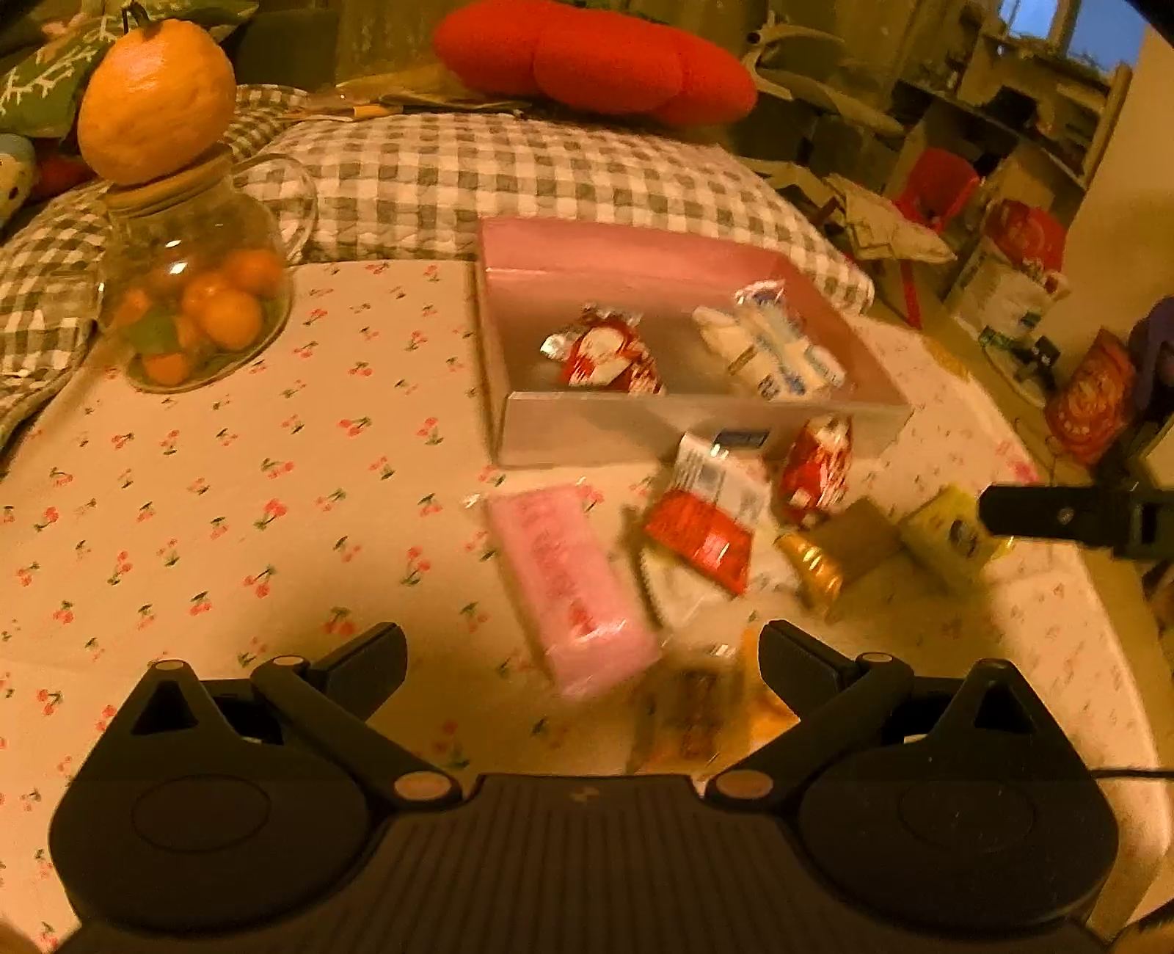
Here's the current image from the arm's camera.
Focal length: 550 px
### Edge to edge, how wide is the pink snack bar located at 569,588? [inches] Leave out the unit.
1.5

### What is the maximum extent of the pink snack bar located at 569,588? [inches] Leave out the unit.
3.4

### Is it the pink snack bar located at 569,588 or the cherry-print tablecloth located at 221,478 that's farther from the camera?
cherry-print tablecloth

